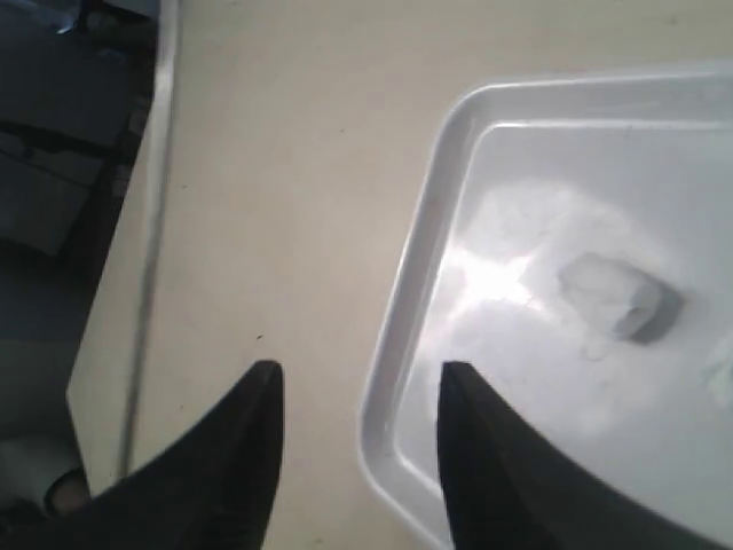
Prompt: Distance of pixel (x=133, y=405) from camera < 1200 mm? Yes or no?
Response: yes

Prompt: Quick check: how far is pixel (x=643, y=213) from pixel (x=559, y=252) in millimeters? No need to be exact. Just the number.
Response: 32

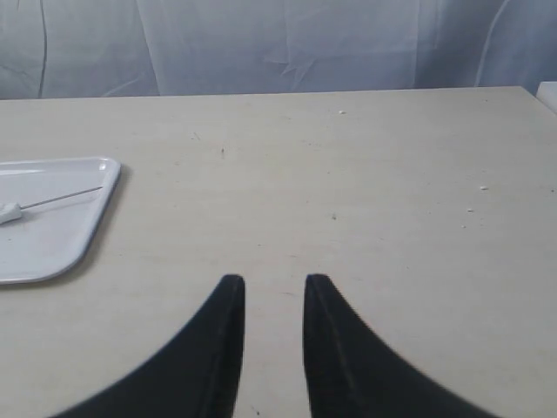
Prompt: Distance of pixel (x=194, y=345) from camera < 40 mm? Yes or no?
Response: no

Prompt: Quick check: how far is pixel (x=546, y=378) from pixel (x=31, y=406) in millimeters? No need to be exact. Just the number.
Response: 329

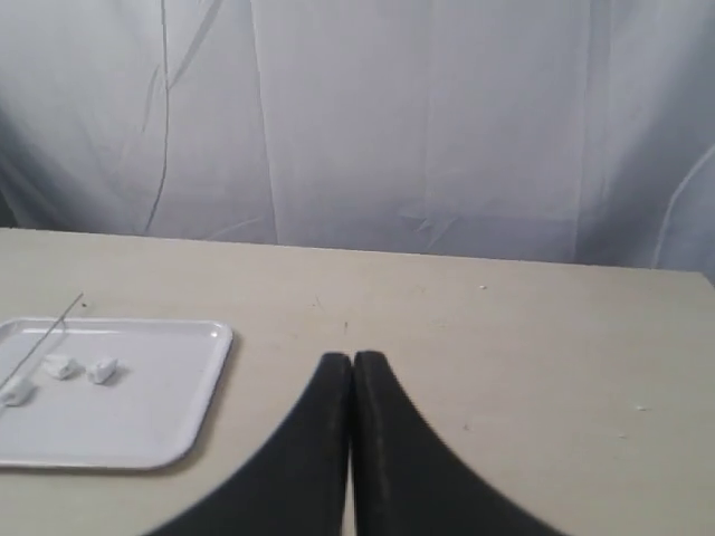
Prompt: Distance of pixel (x=84, y=491) from camera < 770 mm? Yes or no?
Response: yes

Prompt: Quick check: how far is pixel (x=649, y=91) from pixel (x=84, y=491) in millimeters? No need to be exact. Just the number.
Response: 751

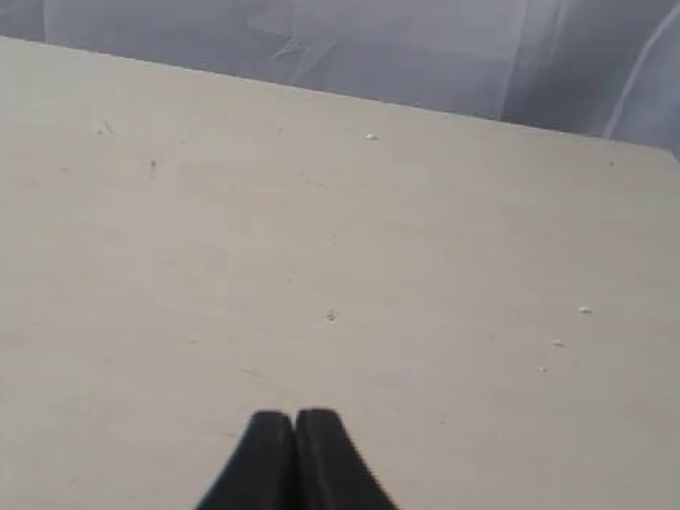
Prompt: Distance of pixel (x=312, y=367) from camera < 200 mm? Yes or no?
Response: no

Prompt: Quick check: how far is pixel (x=22, y=247) from pixel (x=296, y=156) in millimeters? No need to be exact. Just the number.
Response: 220

